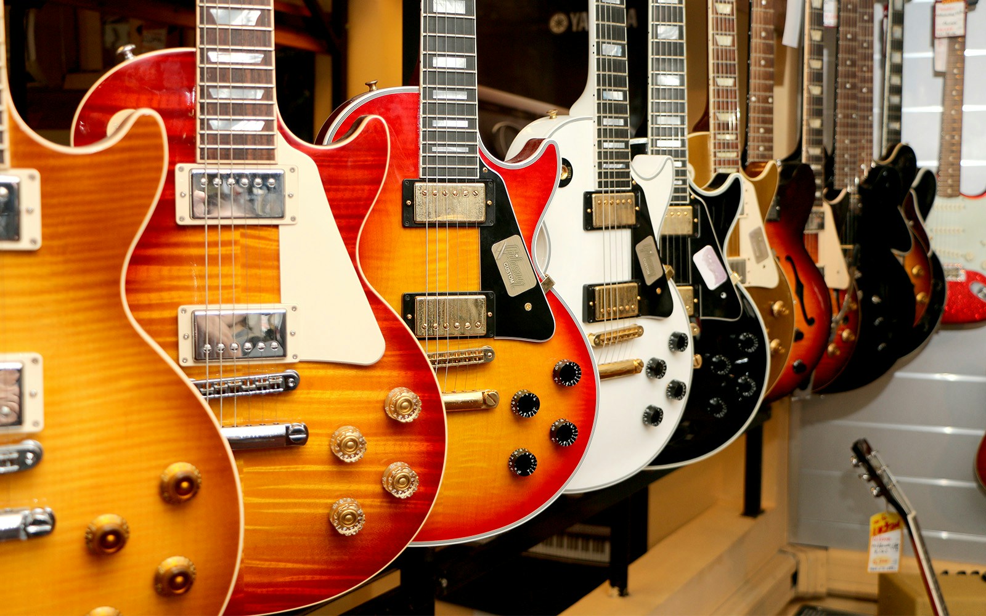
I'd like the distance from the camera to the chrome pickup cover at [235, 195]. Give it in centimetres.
105.5 centimetres
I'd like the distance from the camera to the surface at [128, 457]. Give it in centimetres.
96.5 centimetres
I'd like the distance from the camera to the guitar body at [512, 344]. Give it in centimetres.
124.2 centimetres
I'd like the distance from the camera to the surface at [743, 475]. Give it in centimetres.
232.0 centimetres
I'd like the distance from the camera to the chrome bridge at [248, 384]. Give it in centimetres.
105.8 centimetres
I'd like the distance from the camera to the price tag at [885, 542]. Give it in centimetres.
188.0 centimetres
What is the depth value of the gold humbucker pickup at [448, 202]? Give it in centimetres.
119.4 centimetres
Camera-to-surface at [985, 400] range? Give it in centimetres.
226.4 centimetres
